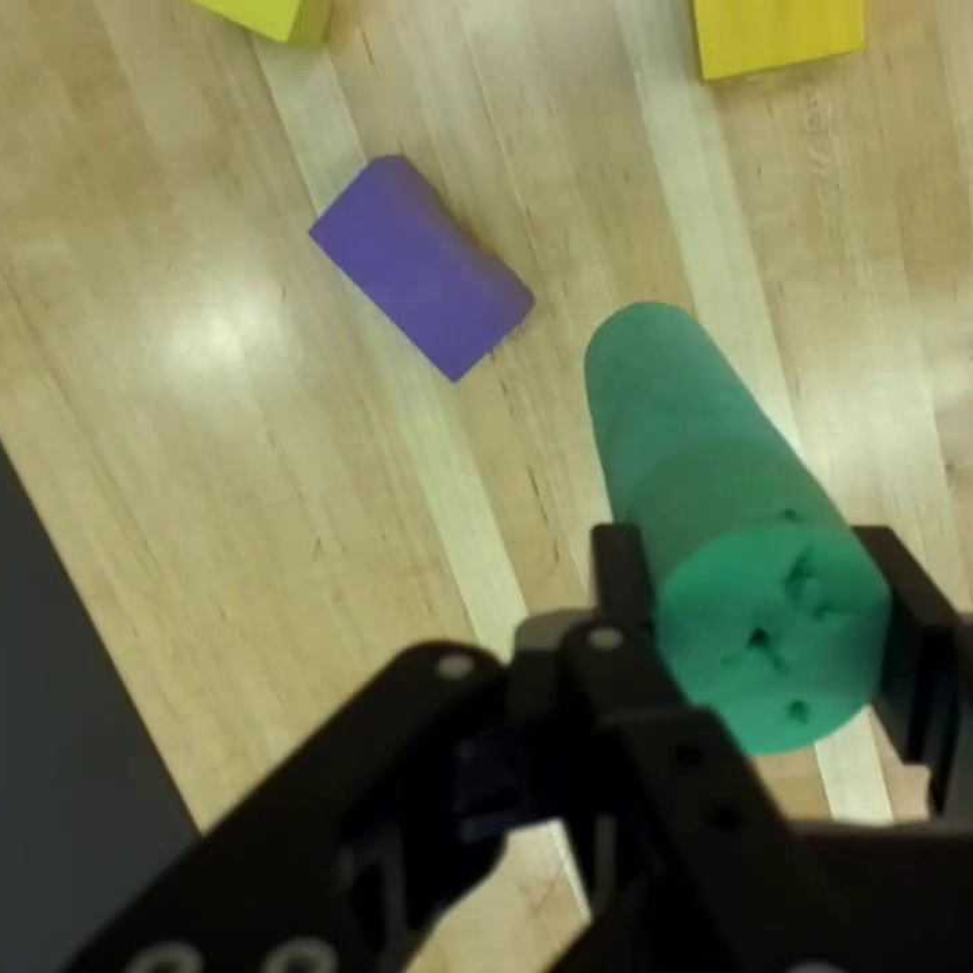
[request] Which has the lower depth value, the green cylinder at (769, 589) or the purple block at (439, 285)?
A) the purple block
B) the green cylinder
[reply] B
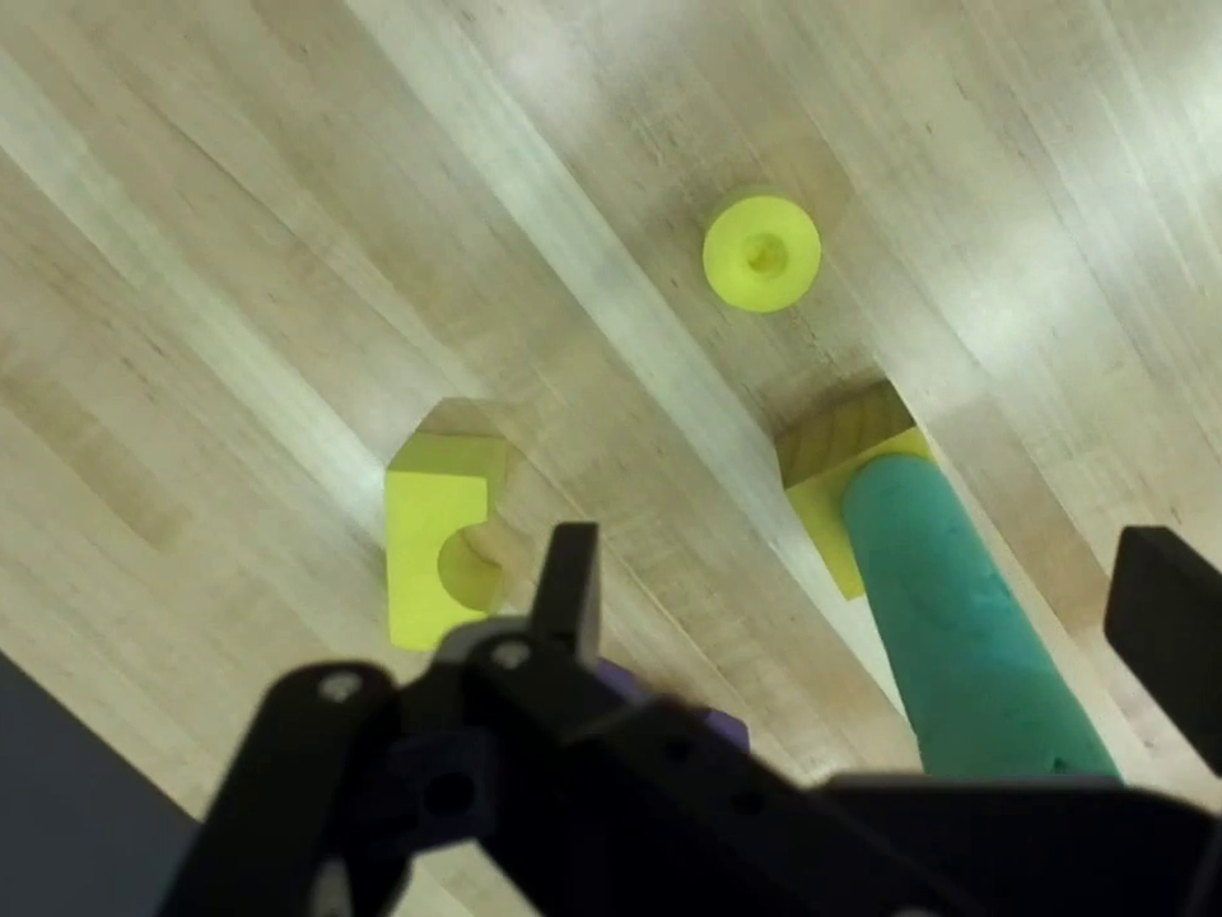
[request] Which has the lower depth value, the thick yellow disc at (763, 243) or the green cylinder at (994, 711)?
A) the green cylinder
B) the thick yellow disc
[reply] A
